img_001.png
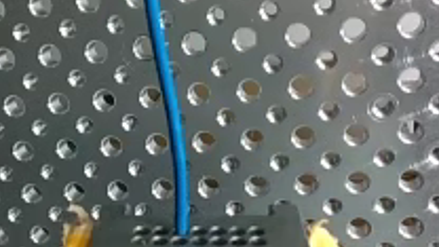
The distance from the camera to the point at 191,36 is 0.249 metres.
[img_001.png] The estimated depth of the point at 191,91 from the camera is 0.255 metres.
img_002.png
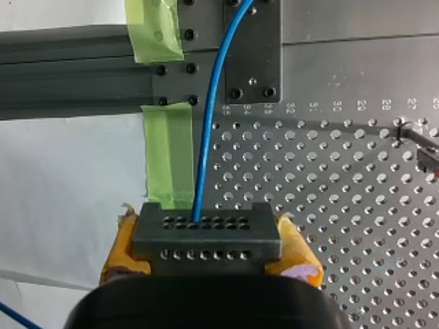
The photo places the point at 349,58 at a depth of 0.364 metres.
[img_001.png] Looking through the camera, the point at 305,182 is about 0.263 metres away.
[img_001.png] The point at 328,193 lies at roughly 0.259 metres from the camera.
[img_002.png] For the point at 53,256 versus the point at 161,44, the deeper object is the point at 53,256.
